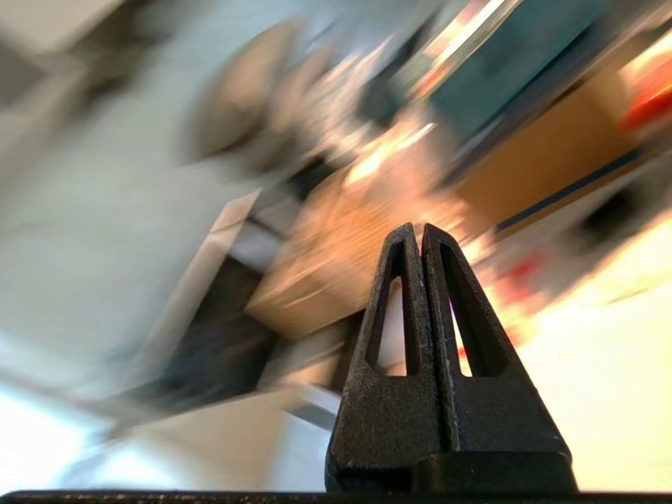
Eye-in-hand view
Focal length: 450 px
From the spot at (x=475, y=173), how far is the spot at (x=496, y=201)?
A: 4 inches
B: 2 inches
B: 2 inches
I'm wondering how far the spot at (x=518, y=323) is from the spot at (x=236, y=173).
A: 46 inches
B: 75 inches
A: 46 inches
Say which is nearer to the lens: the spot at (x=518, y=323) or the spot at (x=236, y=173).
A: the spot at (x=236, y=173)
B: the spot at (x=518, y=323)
B: the spot at (x=518, y=323)
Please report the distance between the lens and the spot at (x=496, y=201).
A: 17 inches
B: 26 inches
B: 26 inches
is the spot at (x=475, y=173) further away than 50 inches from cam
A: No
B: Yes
A: No
